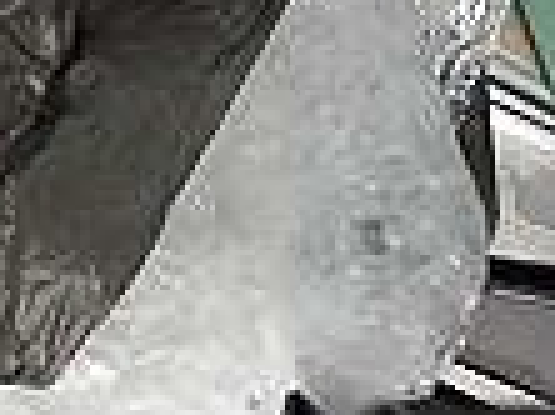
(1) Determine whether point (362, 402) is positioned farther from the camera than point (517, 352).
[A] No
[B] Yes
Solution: [A] No
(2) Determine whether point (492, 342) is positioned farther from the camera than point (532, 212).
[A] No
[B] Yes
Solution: [A] No
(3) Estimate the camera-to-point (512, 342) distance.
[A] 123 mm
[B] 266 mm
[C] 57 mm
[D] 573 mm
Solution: [B] 266 mm
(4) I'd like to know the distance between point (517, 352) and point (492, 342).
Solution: 13 mm
